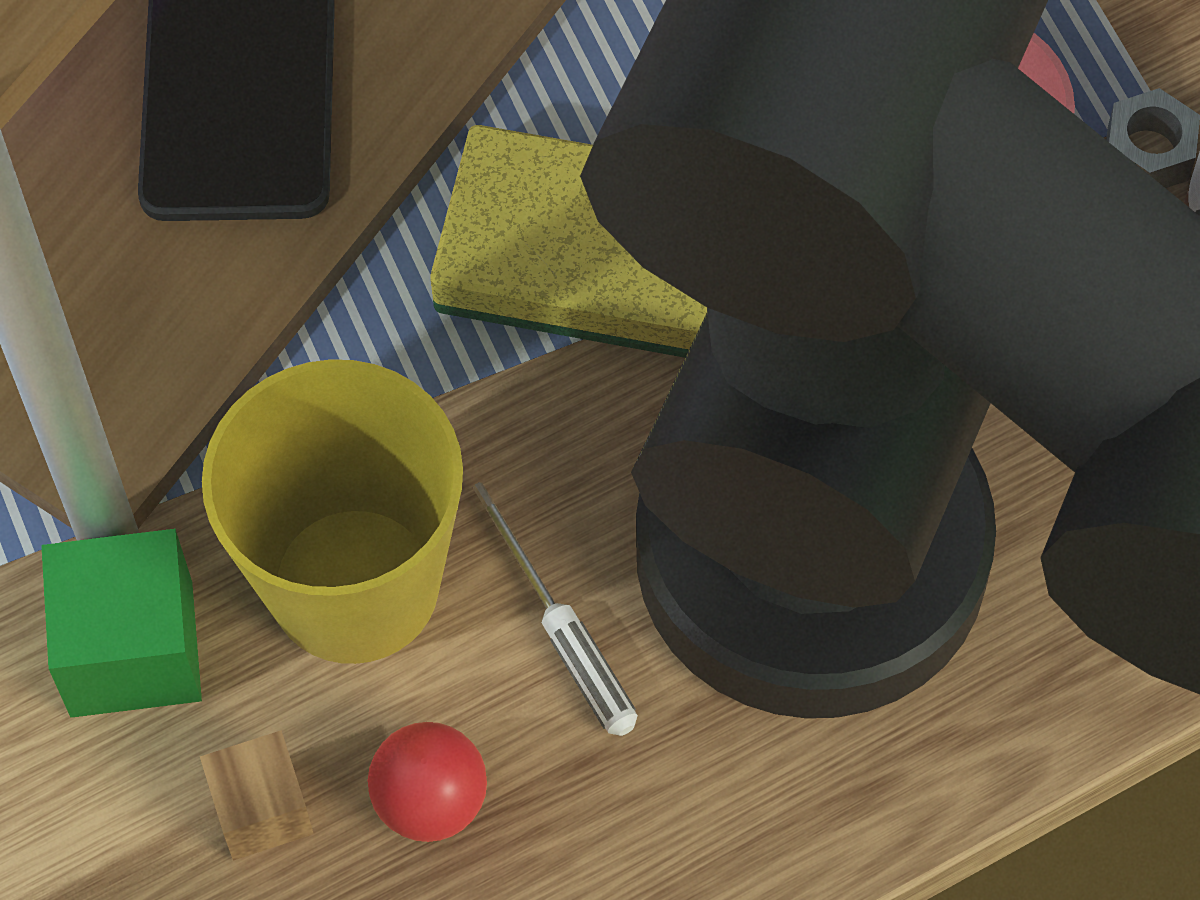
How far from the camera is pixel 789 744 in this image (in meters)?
1.079

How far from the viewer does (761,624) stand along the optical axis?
3.481ft

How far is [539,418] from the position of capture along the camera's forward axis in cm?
113.4

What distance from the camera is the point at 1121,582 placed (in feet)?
2.655

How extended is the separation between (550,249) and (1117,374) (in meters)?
0.373

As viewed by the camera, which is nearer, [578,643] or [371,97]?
[578,643]

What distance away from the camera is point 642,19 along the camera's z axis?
120.8 cm

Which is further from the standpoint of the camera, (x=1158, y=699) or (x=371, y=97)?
(x=371, y=97)

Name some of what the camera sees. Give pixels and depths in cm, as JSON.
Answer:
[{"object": "cup", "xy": [337, 503], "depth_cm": 110.9}, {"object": "cube", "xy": [256, 795], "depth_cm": 104.3}]

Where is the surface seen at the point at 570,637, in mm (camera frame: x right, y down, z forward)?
(-10, 65, 1084)

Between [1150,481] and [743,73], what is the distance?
144 millimetres

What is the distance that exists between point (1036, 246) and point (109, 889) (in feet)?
1.406

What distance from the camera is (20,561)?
1.112 meters

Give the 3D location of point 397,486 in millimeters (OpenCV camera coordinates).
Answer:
(-70, 13, 1093)

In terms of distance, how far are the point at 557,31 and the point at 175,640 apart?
0.300m

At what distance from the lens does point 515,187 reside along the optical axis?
1.147m

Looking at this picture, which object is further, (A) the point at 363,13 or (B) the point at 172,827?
(A) the point at 363,13

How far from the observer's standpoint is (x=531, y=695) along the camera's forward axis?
1088 mm
